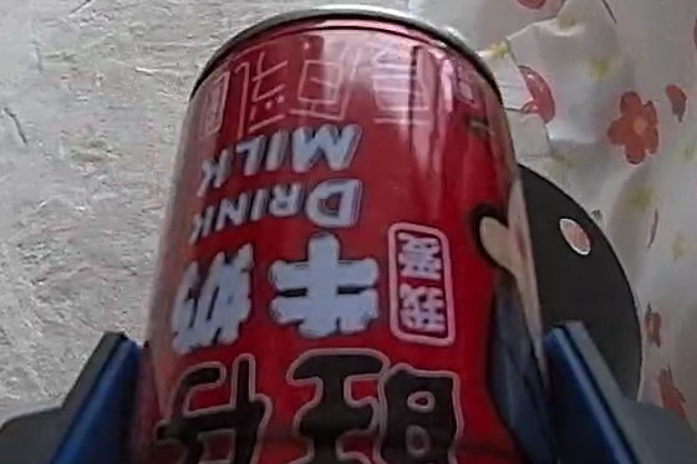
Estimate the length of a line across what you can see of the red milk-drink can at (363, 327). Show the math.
Physical span ≈ 5.4 cm
Opposite edges: (148, 327), (538, 327)
Span in the image = 538 - 148 = 390 px
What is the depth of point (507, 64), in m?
0.78
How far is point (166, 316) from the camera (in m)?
0.10
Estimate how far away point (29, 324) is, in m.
0.64
